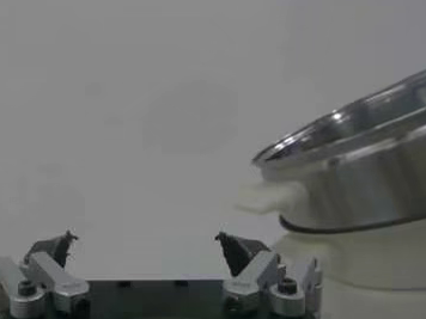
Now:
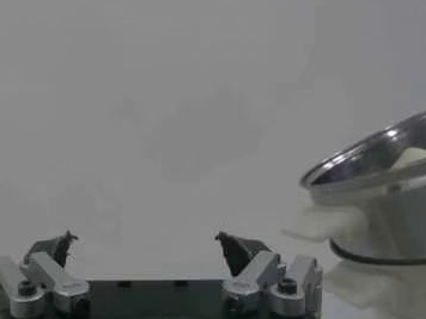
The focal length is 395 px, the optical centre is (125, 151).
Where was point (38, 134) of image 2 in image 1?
[3, 116]
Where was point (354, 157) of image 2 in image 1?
[304, 138]
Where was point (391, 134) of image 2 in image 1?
[337, 117]
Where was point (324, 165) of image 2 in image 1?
[276, 146]
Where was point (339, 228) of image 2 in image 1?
[283, 201]
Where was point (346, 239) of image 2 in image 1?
[289, 211]
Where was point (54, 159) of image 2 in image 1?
[19, 141]
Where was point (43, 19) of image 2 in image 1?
[7, 0]
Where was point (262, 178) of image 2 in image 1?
[222, 160]
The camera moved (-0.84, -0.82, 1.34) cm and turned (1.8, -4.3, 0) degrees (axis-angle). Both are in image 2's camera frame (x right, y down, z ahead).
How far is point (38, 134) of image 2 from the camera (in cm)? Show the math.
In image 1: (3, 116)
Lens distortion: small
Corrected for the turn = (3, 116) rotated by (-1.8, 4.3, 0) degrees = (35, 129)
Shift in y = 129 - 134 = -5 px, too small to triangulate
Estimated depth ≈ 65.4 cm
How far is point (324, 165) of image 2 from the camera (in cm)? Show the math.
In image 1: (276, 146)
Lens distortion: small
Corrected for the turn = (276, 146) rotated by (-1.8, 4.3, 0) degrees = (311, 158)
Shift in x = 311 - 324 = -13 px
Pixels from centre = 311 - 125 = 186 px
Depth = (focal length × move right - pixels from centre × move ahead) / shift = (395 × (-0.84) - 186 × 1.34) / (-13) = (-331.8 - 249.24) / (-13) = -581.04 / (-13) = 44.7 cm
